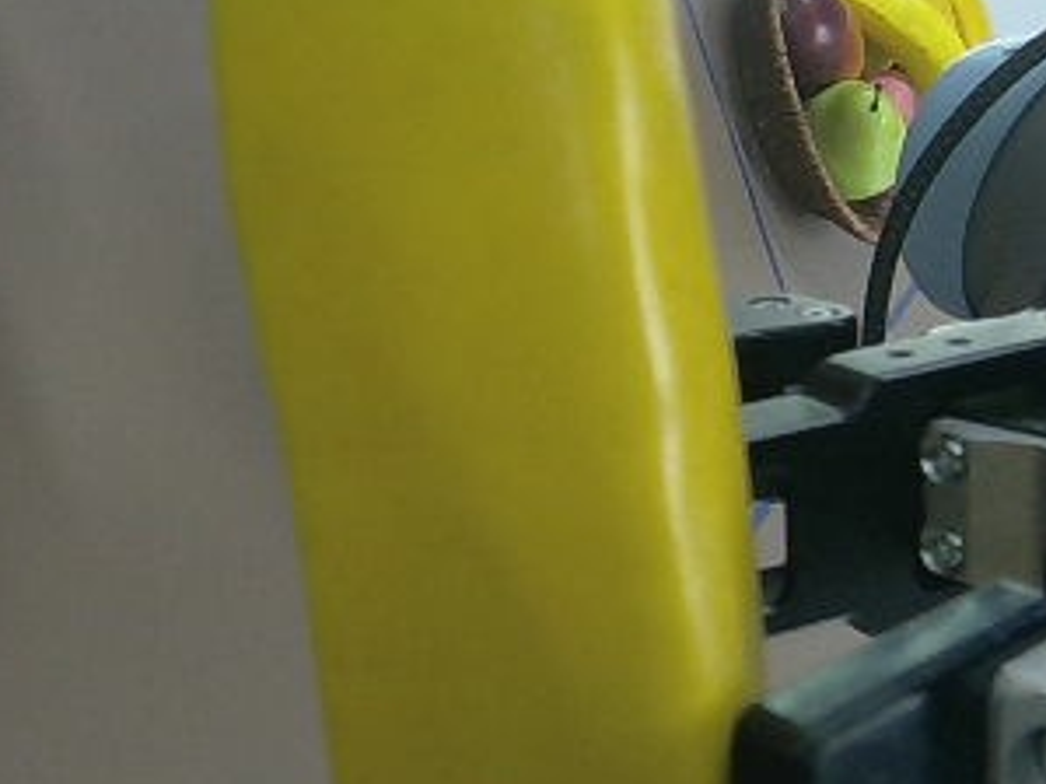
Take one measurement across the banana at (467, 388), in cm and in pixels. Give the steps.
Real size ≈ 3.7 cm
Edge pixels: (281, 416), (728, 349)
Size in the image = √((728 − 281)² + (416 − 349)²) = 452 px
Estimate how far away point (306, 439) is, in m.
0.130
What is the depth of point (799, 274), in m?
1.053
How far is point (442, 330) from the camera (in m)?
0.123
